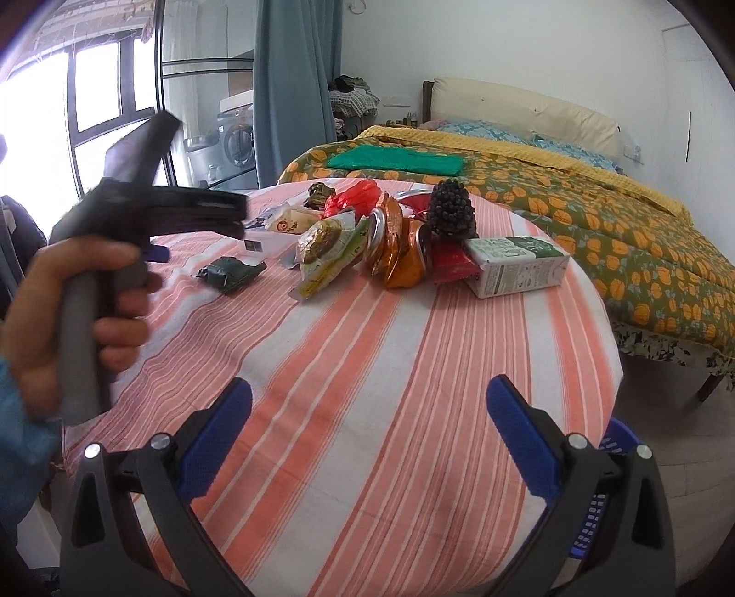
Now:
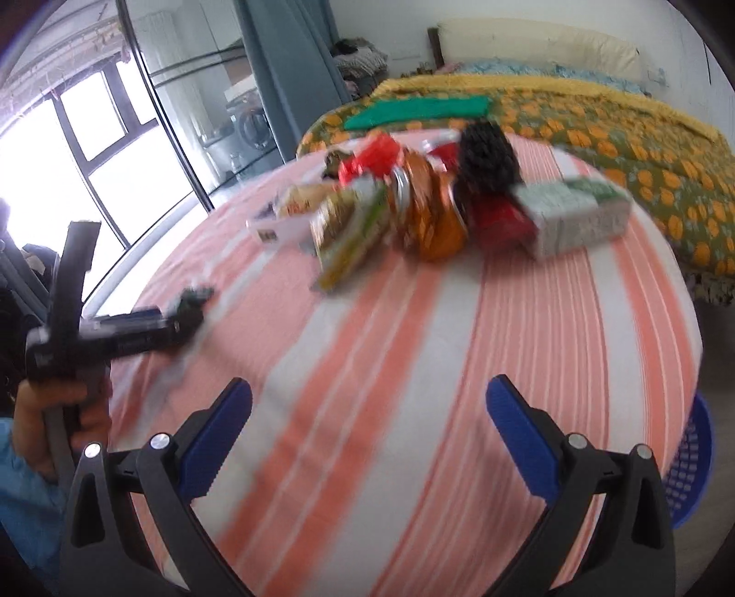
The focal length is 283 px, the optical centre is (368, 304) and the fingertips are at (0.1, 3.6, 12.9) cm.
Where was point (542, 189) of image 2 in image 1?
[492, 242]
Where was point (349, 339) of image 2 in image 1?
[320, 336]
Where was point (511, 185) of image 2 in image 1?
[466, 236]
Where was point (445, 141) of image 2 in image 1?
[418, 192]
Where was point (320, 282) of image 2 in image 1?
[299, 290]
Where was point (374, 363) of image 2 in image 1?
[340, 356]
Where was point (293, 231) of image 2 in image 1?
[277, 245]
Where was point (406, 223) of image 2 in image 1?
[376, 255]
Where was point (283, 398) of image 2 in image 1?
[260, 375]
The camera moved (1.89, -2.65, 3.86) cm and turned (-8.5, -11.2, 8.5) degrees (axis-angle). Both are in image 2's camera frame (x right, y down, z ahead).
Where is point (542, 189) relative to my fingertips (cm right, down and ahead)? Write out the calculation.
In image 1: (492, 242)
Lens distortion: too large to triangulate
Depth by eye ≈ 17.3 cm
Right of the camera ≈ 13.4 cm
Down from the camera ≈ -8.8 cm
From the fingertips = (right, down, depth) - fingertips = (13.4, -8.8, 17.3) - (0.1, 3.6, 12.9) = (13.3, -12.4, 4.4) cm
Between the fingers? no
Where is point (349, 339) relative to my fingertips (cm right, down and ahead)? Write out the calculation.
In image 1: (320, 336)
Lens distortion: small
Without the rotation = (320, 336) rotated by (8.5, 11.2, -8.5) degrees = (378, 296)
Shift in y = 296 - 339 = -43 px
Pixels from centre = 296 - 304 = -8 px
Depth = (focal length · move down - pixels from centre · move ahead) / shift = (283 · (-2.65) - (-8) · 3.86) / (-43) = (-749.95 - (-30.88)) / (-43) = -719.07 / (-43) = 16.7 cm
Right of the camera = (x - centre x) · depth / focal length = (349 - 368) · 16.7 / 283 = -1.1 cm
Down from the camera = (y - centre y) · depth / focal length = (339 - 304) · 16.7 / 283 = 2.1 cm
From the fingertips = (right, down, depth) - fingertips = (-1.1, 2.1, 16.7) - (0.1, 3.6, 12.9) = (-1.2, -1.5, 3.8) cm
Between the fingers? no
